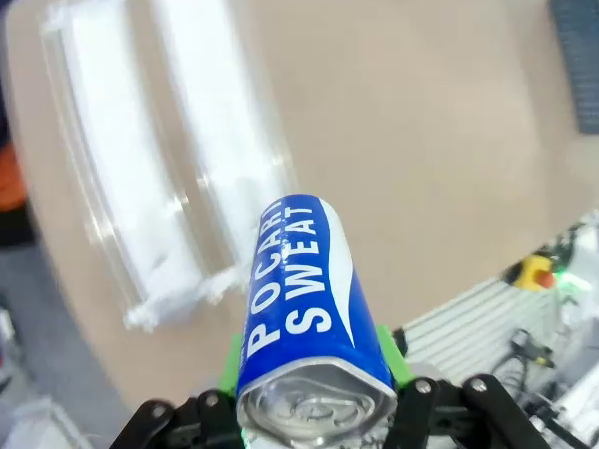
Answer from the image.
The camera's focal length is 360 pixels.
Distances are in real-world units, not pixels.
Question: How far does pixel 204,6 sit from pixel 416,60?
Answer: It comes to 28 centimetres.

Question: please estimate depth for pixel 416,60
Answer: About 43 centimetres from the camera.

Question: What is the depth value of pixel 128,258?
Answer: Depth: 38 centimetres.

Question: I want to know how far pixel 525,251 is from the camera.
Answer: It's about 53 centimetres away.

